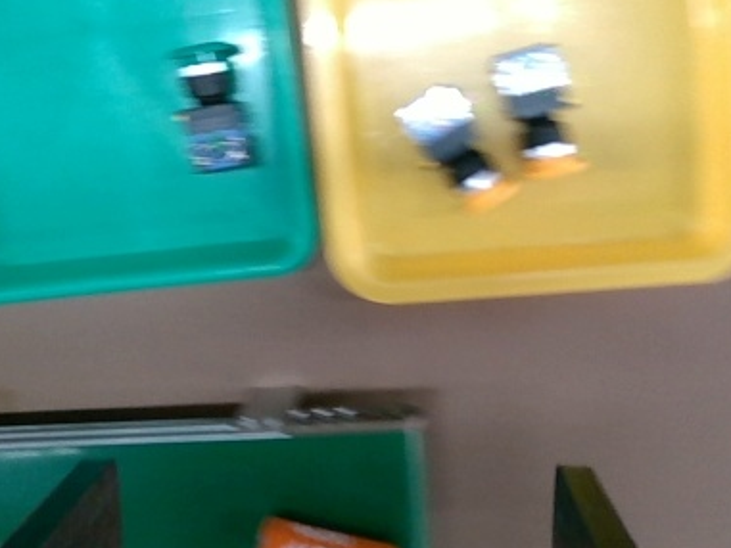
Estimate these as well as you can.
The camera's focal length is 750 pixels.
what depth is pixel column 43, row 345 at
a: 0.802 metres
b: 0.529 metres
b: 0.529 metres
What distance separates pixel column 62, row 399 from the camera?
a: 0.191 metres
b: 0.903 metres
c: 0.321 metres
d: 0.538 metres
d: 0.538 metres
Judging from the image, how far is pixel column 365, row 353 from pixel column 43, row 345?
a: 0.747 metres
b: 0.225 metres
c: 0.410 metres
b: 0.225 metres
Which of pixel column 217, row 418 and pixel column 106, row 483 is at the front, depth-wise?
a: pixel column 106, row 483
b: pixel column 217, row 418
a: pixel column 106, row 483
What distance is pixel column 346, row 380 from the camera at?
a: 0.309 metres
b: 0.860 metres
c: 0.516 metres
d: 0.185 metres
c: 0.516 metres
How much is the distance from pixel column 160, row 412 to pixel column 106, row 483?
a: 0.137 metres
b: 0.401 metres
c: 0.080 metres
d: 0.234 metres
b: 0.401 metres
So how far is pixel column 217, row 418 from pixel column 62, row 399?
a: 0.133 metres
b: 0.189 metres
a: 0.133 metres
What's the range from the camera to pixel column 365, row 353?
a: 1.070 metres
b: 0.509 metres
b: 0.509 metres
